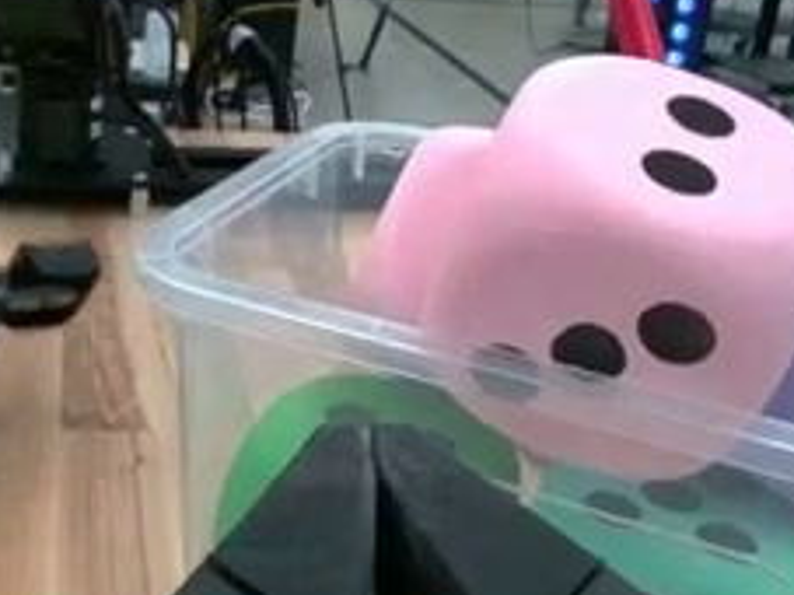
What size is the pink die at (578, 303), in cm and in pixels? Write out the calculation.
Real size ~ 10.0 cm
Edges: (512, 437), (692, 77)
Size in pixels = sqrt((692 - 512)**2 + (437 - 77)**2) = 402 px
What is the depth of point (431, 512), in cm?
8.4
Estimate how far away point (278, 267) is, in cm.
39.3
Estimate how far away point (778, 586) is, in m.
0.272
